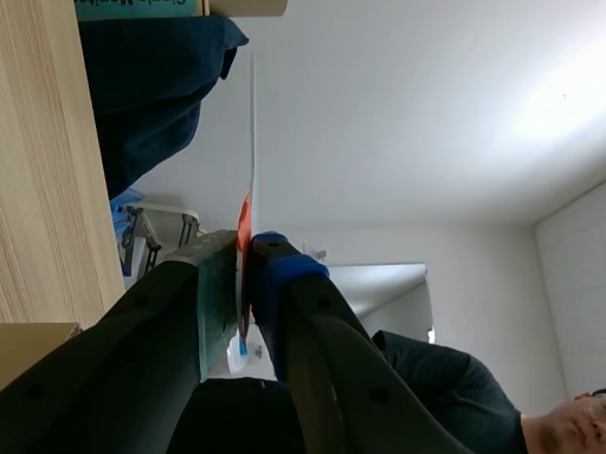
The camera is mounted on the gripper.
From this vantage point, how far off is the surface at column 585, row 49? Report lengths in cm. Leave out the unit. 125.0
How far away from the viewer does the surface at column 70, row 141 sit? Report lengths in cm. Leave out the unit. 39.9
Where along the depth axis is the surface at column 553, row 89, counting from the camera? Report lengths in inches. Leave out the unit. 55.7
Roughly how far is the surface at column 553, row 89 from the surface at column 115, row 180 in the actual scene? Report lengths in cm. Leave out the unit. 133.8
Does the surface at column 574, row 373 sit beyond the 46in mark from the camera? Yes.
